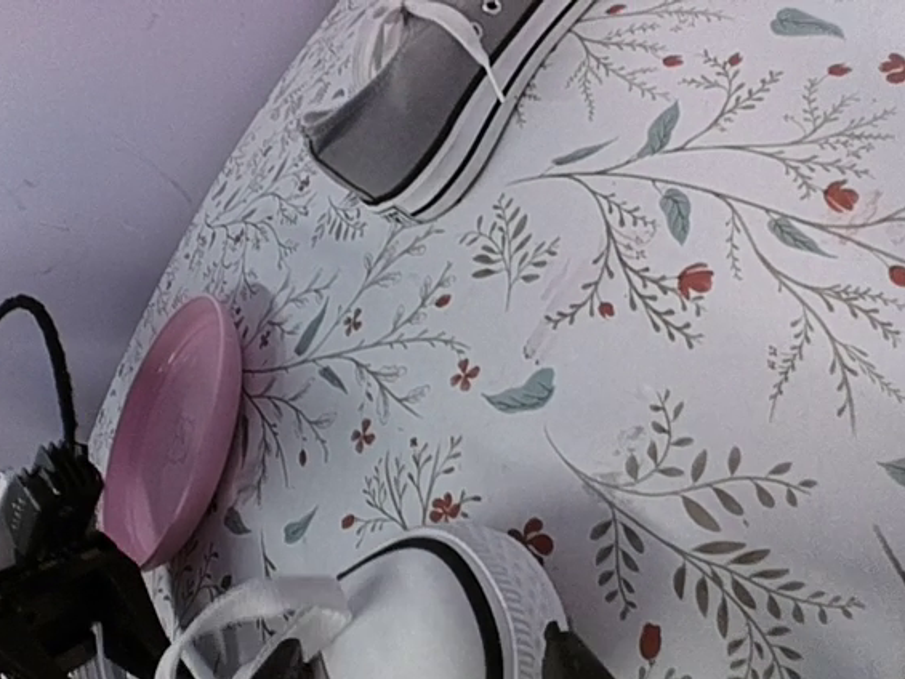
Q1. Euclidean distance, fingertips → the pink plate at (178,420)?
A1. 12.8 inches

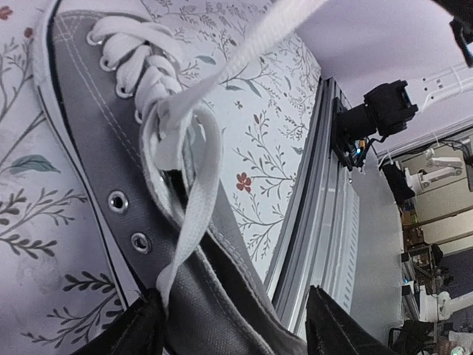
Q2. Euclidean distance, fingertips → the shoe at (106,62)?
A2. 4.6 inches

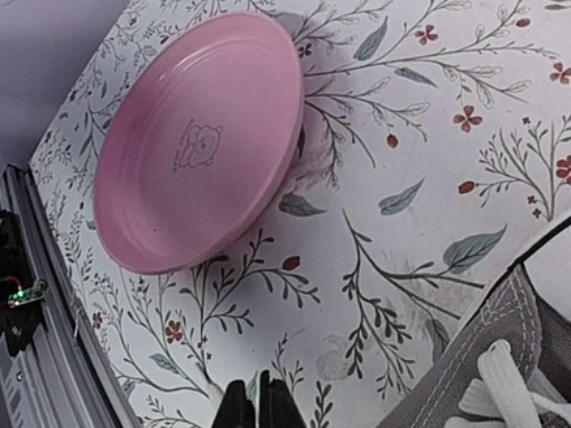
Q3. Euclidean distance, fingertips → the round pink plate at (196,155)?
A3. 9.2 inches

